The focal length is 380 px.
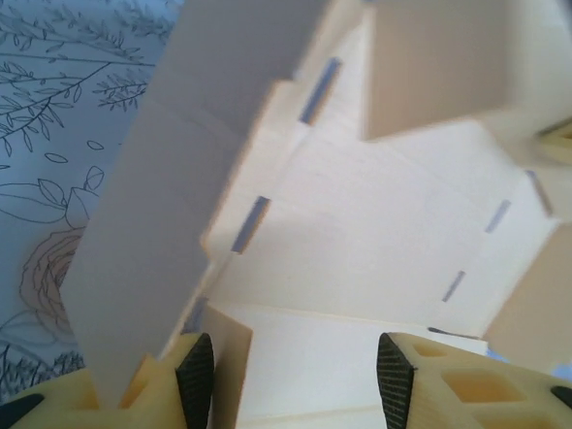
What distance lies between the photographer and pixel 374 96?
105 mm

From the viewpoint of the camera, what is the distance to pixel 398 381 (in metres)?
0.078

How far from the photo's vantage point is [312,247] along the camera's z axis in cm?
16.1

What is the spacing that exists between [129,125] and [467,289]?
0.697 feet

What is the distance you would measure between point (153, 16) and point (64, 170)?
0.103 meters

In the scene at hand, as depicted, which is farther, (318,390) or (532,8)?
(318,390)

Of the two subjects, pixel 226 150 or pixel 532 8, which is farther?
pixel 532 8

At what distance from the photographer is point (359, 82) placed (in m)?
0.114

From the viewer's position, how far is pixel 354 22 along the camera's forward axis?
0.335ft

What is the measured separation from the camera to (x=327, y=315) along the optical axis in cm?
18.0

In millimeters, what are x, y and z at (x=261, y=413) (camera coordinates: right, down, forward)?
(-10, 84, 158)

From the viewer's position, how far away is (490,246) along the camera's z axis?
0.754ft

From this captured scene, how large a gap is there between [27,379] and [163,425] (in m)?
0.079

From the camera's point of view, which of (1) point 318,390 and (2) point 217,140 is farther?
(1) point 318,390

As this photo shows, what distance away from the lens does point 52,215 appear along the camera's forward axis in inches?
5.28

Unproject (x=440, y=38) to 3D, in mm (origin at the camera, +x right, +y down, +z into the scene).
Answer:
(37, -42, 89)

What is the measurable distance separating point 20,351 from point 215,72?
106mm

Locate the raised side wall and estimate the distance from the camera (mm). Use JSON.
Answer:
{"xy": [169, 202], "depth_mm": 74}
